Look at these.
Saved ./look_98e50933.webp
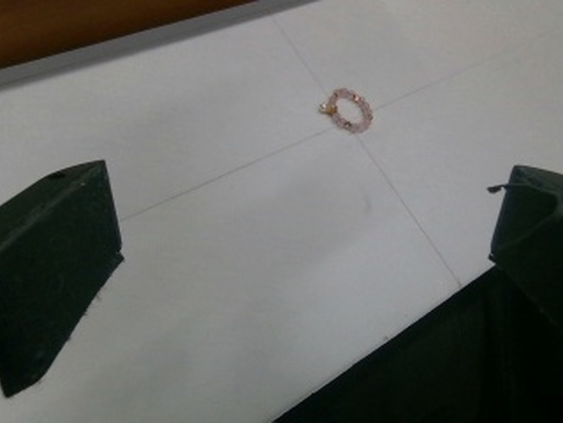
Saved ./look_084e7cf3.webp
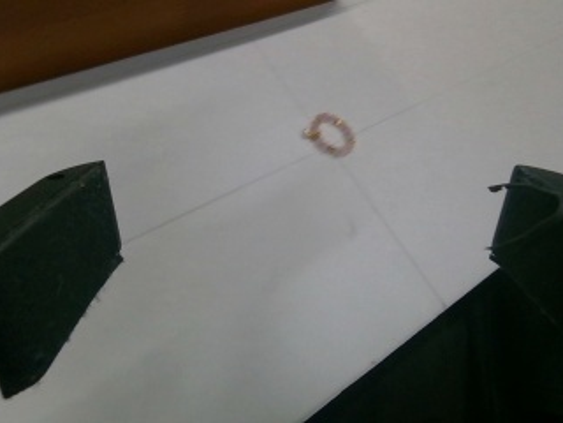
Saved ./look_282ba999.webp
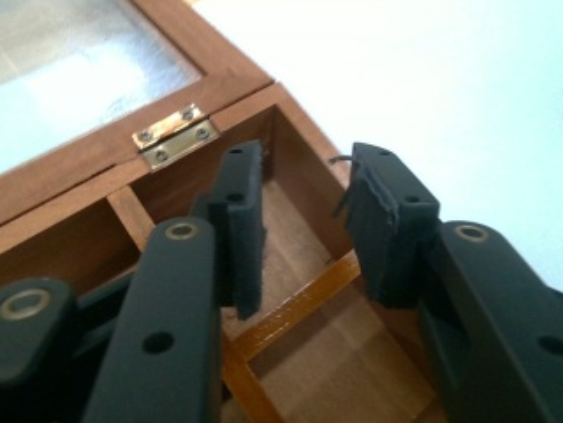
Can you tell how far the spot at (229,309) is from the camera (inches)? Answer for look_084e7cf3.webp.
6.8 in.
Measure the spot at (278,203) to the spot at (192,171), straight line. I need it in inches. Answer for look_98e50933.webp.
1.8 in.
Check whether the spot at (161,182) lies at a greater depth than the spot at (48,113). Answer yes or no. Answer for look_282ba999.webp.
No.
